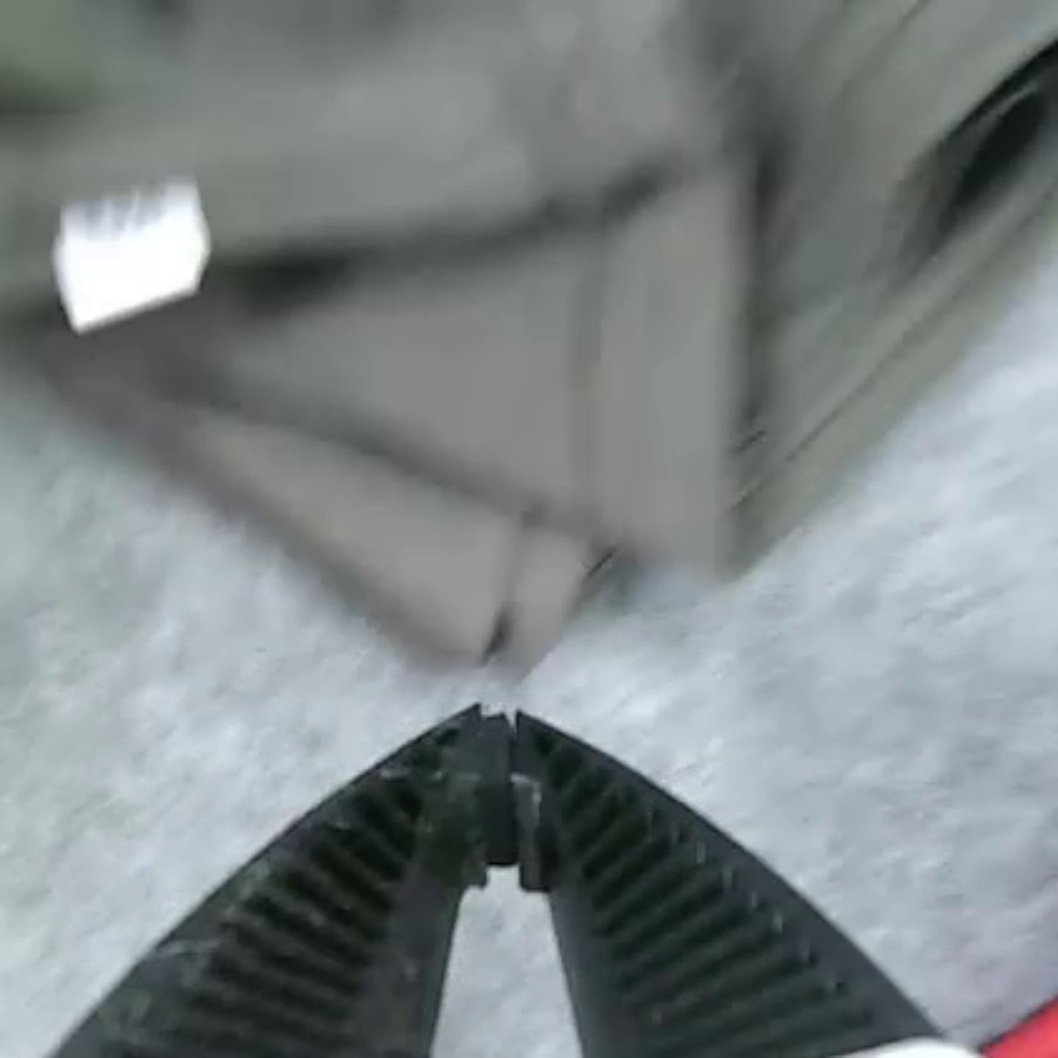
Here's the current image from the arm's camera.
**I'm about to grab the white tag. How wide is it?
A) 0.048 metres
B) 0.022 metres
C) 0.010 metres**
B)

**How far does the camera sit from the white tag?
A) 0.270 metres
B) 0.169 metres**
B)

